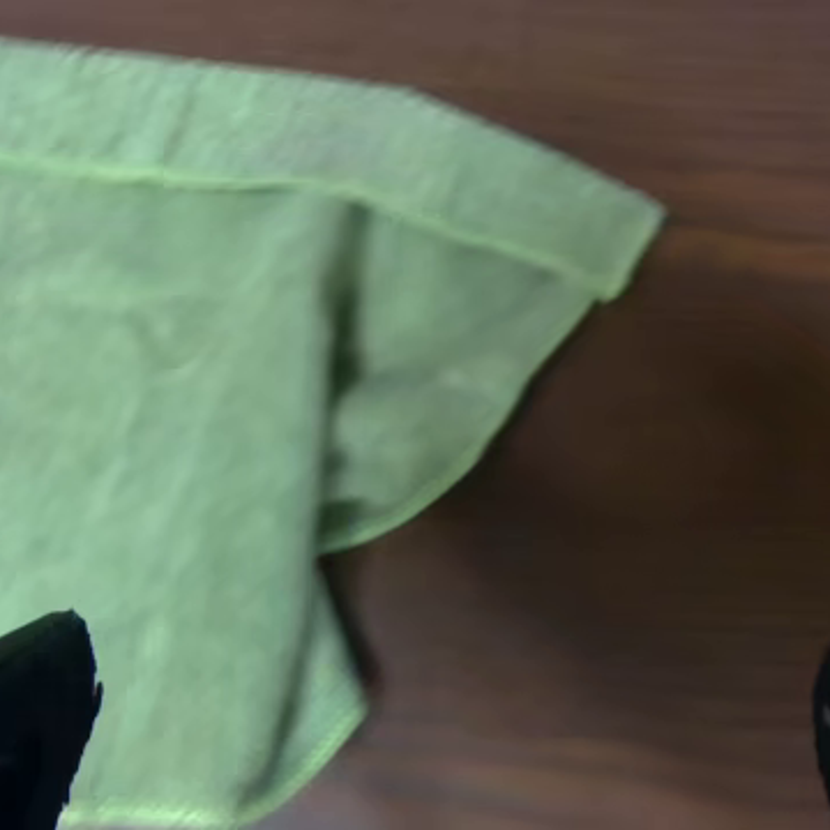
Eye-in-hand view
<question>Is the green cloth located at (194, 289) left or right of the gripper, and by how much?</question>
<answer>87 mm left, approximately.</answer>
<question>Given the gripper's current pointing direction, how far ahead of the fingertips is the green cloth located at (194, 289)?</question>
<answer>Approximately 171 mm.</answer>
